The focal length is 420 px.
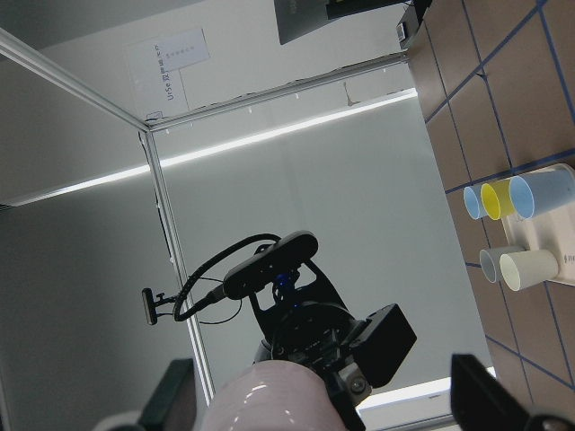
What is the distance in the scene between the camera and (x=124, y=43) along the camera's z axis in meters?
2.849

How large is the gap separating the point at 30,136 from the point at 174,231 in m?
1.874

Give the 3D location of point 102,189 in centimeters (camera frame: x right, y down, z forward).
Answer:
(-117.8, -16.2, 263.9)

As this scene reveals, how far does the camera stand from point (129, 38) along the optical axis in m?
2.849

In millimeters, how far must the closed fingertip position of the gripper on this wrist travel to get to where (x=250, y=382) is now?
40

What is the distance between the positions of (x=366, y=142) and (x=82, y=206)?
181.3 cm

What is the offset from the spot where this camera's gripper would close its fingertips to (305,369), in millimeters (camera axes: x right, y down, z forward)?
(-4, 17, 43)

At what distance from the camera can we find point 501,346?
3.970 feet

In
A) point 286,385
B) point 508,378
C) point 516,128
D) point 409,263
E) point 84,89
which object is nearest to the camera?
point 286,385

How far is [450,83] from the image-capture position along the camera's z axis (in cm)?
108.5

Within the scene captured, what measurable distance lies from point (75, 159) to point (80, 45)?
33.11 inches

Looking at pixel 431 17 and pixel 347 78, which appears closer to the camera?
pixel 431 17

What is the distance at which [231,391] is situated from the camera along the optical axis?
0.185 m

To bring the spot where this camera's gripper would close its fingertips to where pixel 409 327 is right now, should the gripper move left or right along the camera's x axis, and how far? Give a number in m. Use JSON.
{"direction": "right", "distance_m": 0.067}

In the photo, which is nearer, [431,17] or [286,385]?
[286,385]

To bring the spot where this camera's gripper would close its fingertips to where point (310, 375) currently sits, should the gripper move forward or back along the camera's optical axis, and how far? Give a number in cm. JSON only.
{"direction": "forward", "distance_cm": 3.9}

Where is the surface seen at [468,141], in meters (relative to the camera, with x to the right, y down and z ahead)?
(0.459, -0.190, 1.072)

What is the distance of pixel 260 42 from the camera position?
278.8 cm

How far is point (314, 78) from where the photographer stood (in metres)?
1.477

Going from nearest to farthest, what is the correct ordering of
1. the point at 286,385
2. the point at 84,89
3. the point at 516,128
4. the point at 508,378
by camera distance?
the point at 286,385 < the point at 516,128 < the point at 84,89 < the point at 508,378

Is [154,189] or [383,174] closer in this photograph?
[154,189]

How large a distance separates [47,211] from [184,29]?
1.502 metres

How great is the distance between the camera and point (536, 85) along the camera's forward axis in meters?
0.726

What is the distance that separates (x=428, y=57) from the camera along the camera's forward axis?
1.193 meters

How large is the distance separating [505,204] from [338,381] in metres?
0.713

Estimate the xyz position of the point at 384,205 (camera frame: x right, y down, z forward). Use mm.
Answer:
(555, -61, 2451)

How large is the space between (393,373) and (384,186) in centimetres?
227.9
